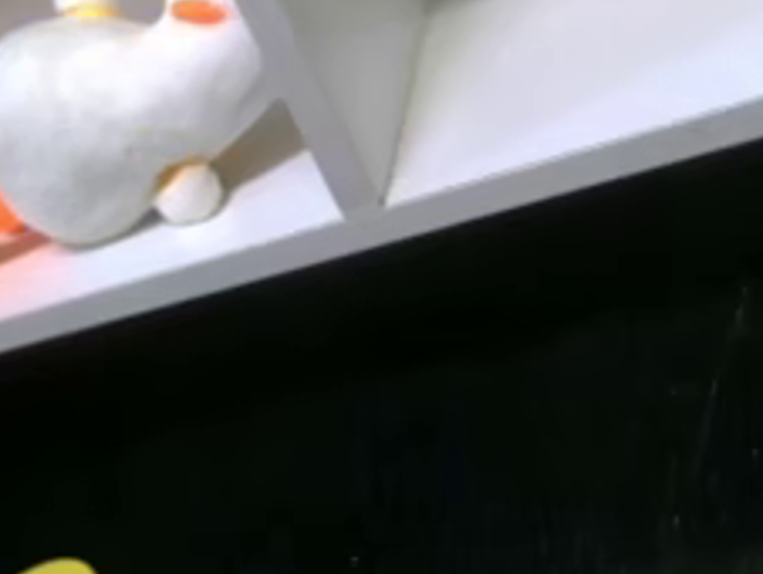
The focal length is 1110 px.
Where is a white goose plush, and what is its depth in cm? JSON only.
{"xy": [113, 102], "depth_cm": 34.5}
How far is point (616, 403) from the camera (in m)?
0.346
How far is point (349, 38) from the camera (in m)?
0.343
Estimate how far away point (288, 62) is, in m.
0.304
